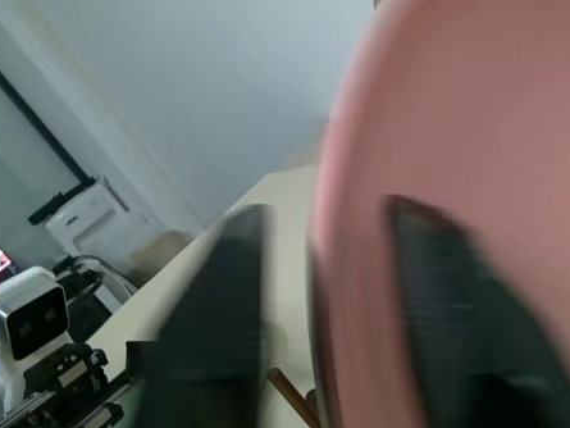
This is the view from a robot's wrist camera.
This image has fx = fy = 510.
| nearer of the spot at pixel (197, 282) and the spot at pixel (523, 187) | The spot at pixel (197, 282) |
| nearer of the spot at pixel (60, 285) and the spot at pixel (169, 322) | The spot at pixel (169, 322) |
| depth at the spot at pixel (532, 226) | 0.14 meters |
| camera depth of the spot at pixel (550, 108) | 0.15 meters |
